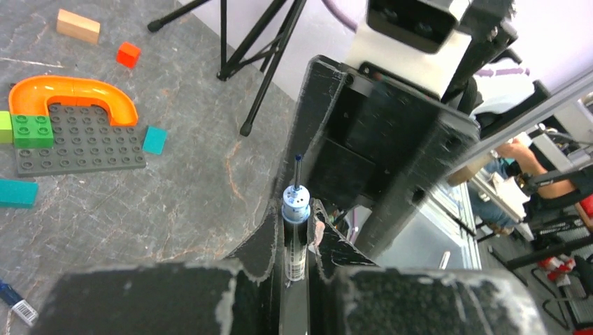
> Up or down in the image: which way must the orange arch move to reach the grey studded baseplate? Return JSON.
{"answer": "down"}
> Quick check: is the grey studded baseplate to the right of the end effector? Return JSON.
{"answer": false}
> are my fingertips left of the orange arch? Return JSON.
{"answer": false}
